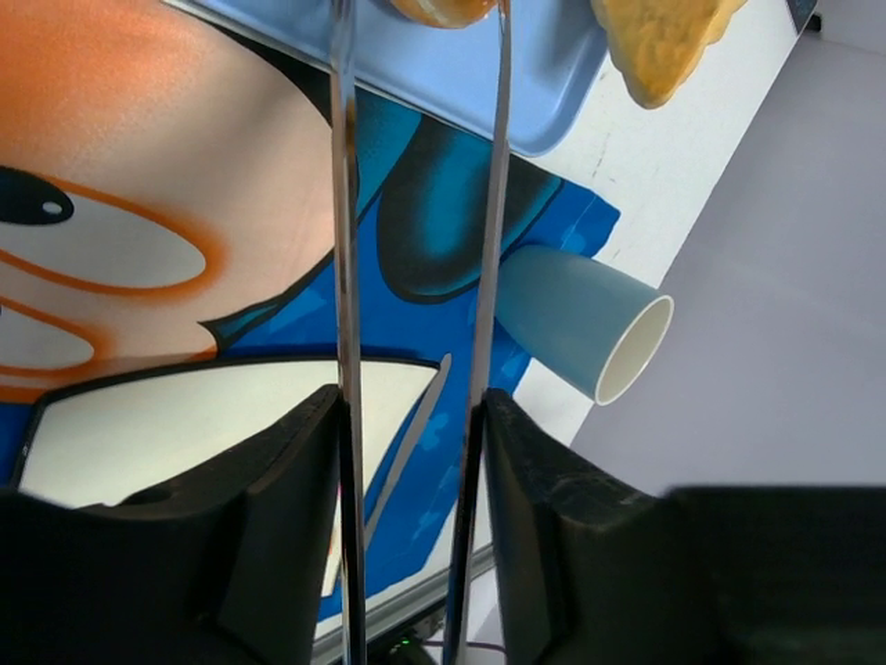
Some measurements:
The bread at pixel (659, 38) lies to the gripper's right.
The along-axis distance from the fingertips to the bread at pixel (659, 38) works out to 19.0 cm.
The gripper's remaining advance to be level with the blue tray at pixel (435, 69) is 17.3 cm.
